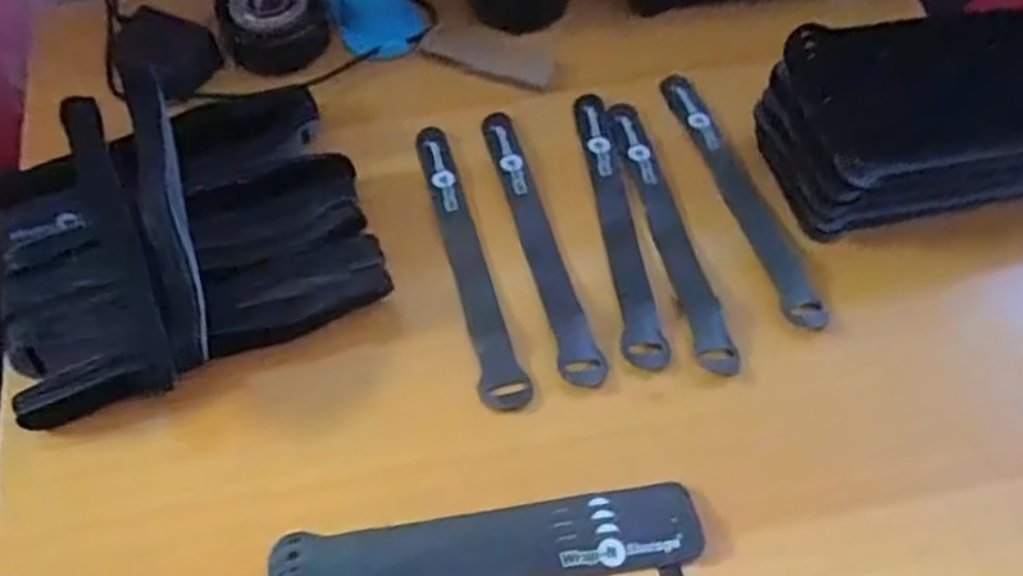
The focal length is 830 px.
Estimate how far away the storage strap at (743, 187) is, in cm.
48.6
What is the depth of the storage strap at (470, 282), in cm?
46.7
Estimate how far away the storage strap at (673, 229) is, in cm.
47.2
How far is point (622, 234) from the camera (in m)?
0.473
